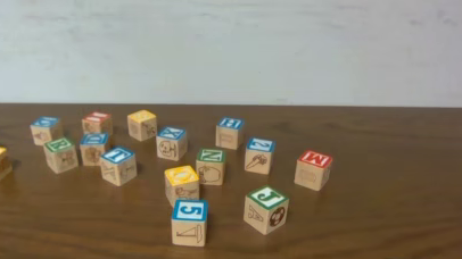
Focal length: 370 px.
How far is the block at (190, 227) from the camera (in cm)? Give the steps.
Real size ≈ 4.1 cm
Edge pixels: (190, 200), (190, 245)
Apparent size = 245 - 200 = 45 px
Depth = focal length * real size / apparent size = 370 * 4.1 / 45 = 33.7 cm
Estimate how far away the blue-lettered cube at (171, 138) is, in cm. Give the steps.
Real size ≈ 4.0 cm
Edge pixels: (171, 127), (171, 159)
Apparent size = 159 - 127 = 32 px
Depth = focal length * real size / apparent size = 370 * 4.0 / 32 = 46.2 cm
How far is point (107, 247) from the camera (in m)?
0.341
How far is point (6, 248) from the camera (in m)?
0.341
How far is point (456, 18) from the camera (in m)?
0.521
